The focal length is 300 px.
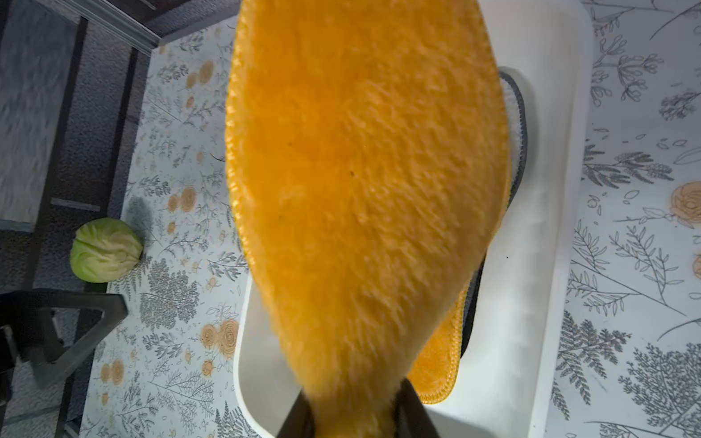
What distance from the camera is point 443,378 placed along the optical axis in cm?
22.1

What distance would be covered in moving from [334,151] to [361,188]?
1.1 centimetres

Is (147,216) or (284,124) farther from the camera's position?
(147,216)

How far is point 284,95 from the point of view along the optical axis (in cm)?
7.7

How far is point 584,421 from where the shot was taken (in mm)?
208

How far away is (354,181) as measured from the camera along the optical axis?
7.5 cm

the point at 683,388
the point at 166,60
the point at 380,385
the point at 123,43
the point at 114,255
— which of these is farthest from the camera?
the point at 123,43

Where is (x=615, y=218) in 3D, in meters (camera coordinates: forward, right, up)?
(0.217, 0.194, 0.000)

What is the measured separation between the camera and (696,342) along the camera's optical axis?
18.8 cm

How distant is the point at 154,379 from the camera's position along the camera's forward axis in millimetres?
454

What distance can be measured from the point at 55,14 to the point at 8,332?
60.4cm

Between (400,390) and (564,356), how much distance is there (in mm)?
204

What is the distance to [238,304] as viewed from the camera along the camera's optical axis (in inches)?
15.36

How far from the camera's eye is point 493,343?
241 mm

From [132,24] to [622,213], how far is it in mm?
834

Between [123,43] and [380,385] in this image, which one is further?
[123,43]

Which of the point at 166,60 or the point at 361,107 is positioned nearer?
the point at 361,107

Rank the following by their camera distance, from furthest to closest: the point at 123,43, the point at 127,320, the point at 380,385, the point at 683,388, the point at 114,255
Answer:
the point at 123,43
the point at 127,320
the point at 114,255
the point at 683,388
the point at 380,385

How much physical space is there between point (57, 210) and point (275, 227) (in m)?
0.70

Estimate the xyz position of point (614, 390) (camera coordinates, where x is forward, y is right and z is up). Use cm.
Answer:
(20.3, 18.2, -11.0)

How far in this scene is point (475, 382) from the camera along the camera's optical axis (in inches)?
9.55

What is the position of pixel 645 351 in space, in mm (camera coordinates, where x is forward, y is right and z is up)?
(198, 199, -84)

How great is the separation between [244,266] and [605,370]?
373 mm
